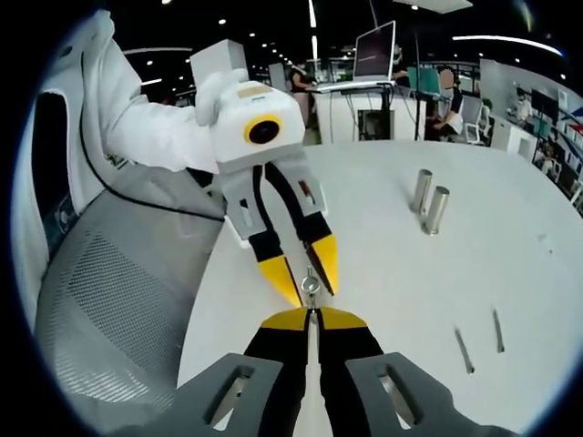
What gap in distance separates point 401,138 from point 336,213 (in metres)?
1.957

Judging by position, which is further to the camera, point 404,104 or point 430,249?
point 404,104

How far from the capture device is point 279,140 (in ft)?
0.447

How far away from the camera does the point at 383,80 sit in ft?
1.484

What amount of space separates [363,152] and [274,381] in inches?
18.92

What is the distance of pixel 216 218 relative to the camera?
1.014ft

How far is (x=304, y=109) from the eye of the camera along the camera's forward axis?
9.670 feet

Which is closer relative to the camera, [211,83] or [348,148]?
[211,83]

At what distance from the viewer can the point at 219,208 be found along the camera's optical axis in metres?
0.320

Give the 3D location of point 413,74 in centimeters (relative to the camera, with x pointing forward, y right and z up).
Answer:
(112.7, 98.3, 133.5)

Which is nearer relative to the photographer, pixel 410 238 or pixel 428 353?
pixel 428 353

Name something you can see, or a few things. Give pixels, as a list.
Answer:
- cotter pin (311,319)

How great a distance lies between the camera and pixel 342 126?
184.6cm

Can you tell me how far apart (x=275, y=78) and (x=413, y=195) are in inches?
196.44

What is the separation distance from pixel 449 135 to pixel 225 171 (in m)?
2.412

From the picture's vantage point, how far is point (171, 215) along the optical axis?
243 mm

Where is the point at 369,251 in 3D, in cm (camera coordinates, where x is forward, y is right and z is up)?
(21.7, 7.8, -3.3)

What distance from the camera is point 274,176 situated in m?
0.174
